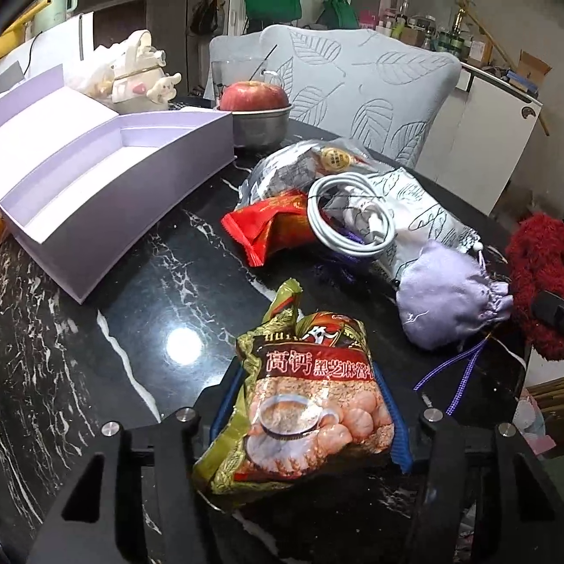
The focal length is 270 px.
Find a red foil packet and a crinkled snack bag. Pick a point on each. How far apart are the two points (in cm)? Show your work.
Red foil packet: pixel (275, 224), depth ~ 15.5 cm
Crinkled snack bag: pixel (311, 410), depth ~ 7.6 cm
Offset across the image ~ 8.0 cm
Depth offset = 15.5 - 7.6 = 7.9 cm
Distance = sqrt(offset across the image**2 + depth offset**2) = sqrt(8.0**2 + 7.9**2) = 11.2 cm
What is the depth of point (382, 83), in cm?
36.4
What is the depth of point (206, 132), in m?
0.202
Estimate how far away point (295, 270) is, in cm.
17.5
